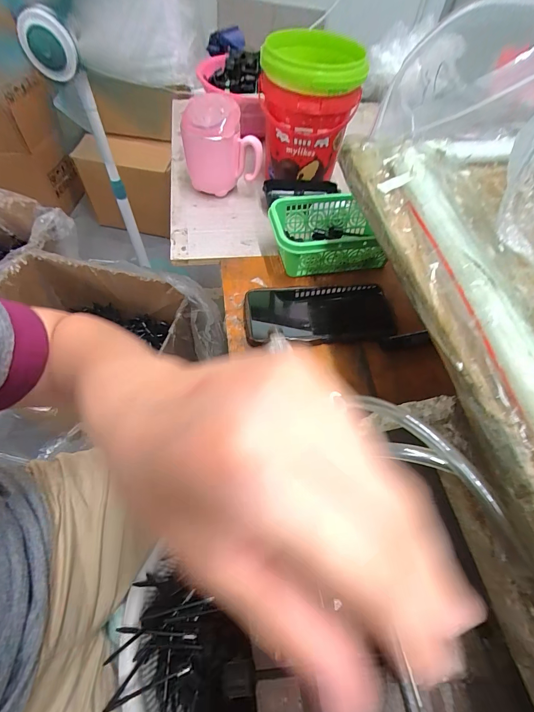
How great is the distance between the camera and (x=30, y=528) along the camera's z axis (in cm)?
29.5

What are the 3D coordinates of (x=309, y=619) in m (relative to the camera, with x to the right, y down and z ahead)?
(0.012, 0.074, 0.083)

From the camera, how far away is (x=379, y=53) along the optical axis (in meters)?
0.686

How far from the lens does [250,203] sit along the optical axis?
499 mm

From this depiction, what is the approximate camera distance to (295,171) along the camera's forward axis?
1.616 feet

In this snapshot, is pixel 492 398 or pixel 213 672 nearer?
pixel 492 398

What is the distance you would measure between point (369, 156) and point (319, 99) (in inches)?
6.85

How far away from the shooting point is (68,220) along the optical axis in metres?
0.937

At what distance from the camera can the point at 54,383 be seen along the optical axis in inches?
9.50

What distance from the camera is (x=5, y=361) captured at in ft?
0.659

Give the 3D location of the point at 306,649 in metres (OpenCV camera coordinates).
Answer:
(0.011, 0.082, 0.082)

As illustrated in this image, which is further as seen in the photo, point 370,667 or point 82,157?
point 82,157

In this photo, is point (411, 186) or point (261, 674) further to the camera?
point (411, 186)

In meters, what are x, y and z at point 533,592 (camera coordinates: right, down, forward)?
(0.161, 0.144, 0.179)

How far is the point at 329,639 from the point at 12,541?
0.312 m

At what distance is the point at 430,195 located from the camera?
24.1 cm

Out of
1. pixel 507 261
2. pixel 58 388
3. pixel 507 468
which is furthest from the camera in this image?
pixel 58 388

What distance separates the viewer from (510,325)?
0.168 m

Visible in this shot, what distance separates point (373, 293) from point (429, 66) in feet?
0.973

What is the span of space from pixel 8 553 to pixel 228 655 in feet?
0.824

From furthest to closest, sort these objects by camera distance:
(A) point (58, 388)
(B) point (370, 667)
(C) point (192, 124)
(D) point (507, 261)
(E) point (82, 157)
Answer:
(E) point (82, 157), (C) point (192, 124), (A) point (58, 388), (D) point (507, 261), (B) point (370, 667)

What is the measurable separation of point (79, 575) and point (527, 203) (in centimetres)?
53.0

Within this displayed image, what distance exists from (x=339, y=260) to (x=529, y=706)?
389 mm
